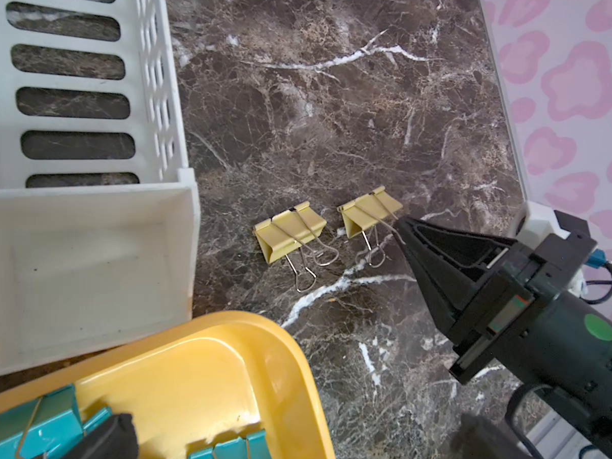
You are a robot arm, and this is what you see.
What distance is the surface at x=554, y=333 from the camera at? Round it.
Approx. 0.18 m.
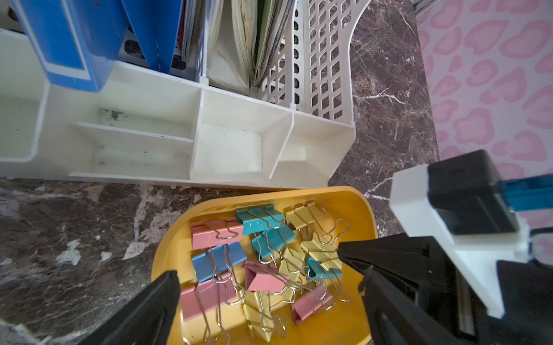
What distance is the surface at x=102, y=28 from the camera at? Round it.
Approx. 0.10 m.
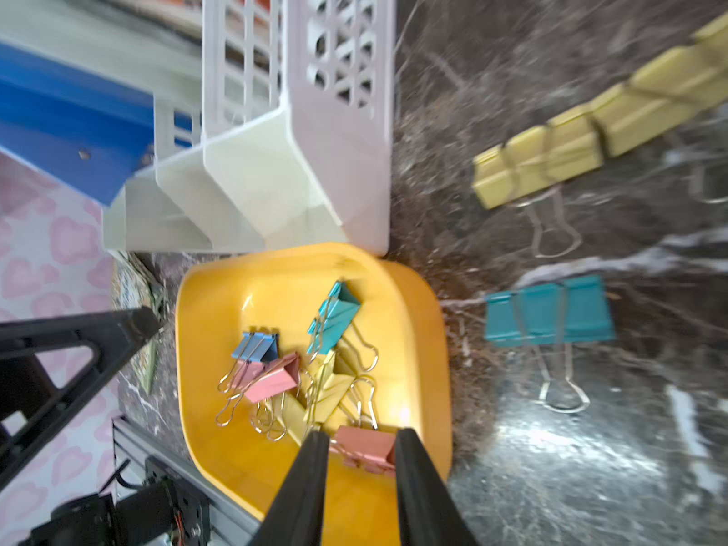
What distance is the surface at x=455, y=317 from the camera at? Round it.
Approx. 0.19 m.
